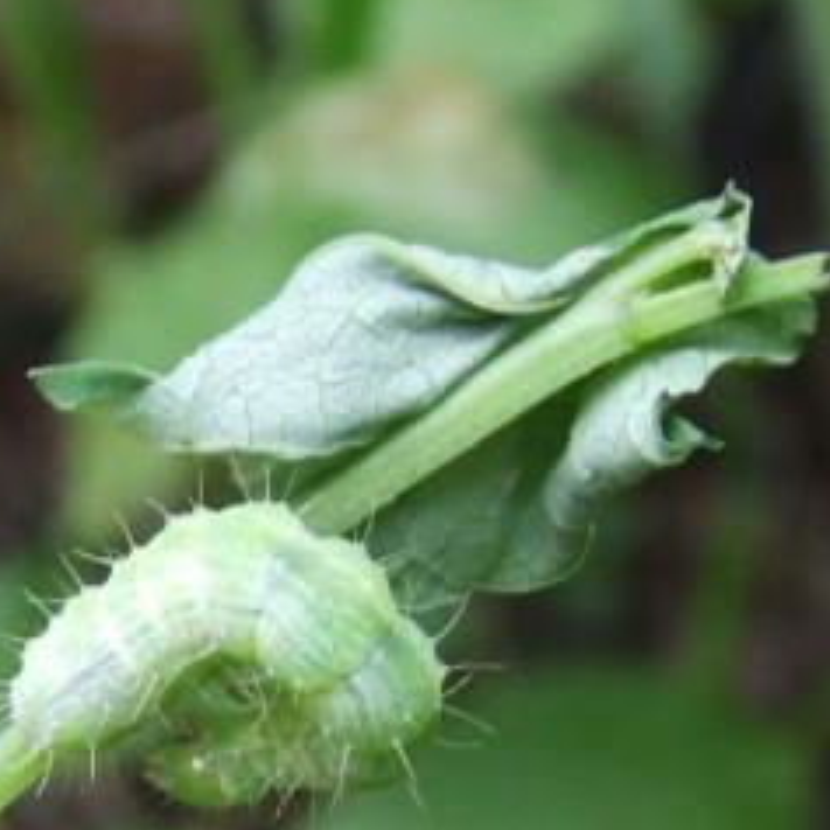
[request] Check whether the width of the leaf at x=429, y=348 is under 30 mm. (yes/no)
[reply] yes
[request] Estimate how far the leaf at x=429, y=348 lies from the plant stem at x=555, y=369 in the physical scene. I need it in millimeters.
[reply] That's roughly 6 mm.
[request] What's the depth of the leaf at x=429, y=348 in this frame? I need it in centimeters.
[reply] Depth: 16.8 cm.
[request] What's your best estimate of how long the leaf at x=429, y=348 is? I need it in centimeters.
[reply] Maybe 2.8 cm.
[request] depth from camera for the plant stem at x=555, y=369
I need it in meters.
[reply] Estimated at 0.163 m.
